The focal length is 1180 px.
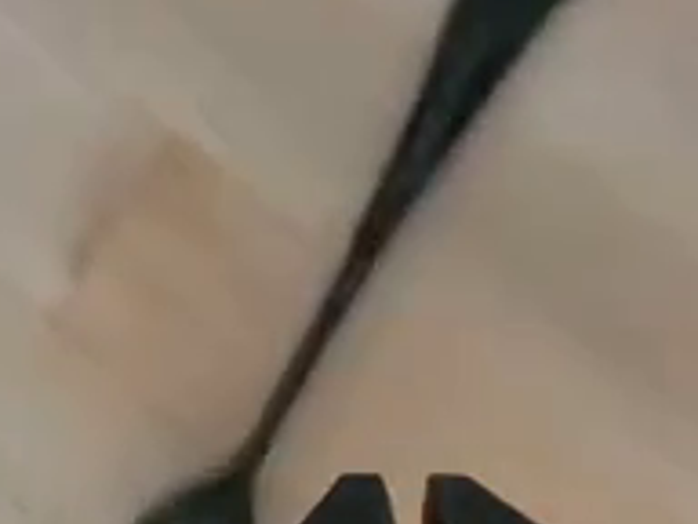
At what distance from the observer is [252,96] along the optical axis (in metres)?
0.211

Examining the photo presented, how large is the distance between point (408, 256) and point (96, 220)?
59 millimetres

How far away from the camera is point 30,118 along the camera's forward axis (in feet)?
0.728

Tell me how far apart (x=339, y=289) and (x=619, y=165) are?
52 mm

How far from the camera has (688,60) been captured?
0.632 ft

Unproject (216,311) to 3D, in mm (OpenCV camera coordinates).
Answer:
(-24, 9, 216)

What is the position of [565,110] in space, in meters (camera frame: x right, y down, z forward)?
(0.035, -0.025, 0.198)

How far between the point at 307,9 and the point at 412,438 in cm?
7.7

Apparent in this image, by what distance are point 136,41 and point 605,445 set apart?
10.9cm

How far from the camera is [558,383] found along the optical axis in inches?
7.97

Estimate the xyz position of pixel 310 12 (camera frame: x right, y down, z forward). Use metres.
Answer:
(-0.007, -0.043, 0.207)

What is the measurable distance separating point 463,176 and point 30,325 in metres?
0.088

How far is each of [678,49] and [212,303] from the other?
0.091 meters

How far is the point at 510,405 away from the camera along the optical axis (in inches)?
8.06

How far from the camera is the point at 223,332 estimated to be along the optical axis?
0.216m

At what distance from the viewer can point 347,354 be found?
0.211 metres

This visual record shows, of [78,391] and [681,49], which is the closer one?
[681,49]

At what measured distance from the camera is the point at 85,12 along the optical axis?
21.7cm

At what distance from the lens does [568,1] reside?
19.7cm
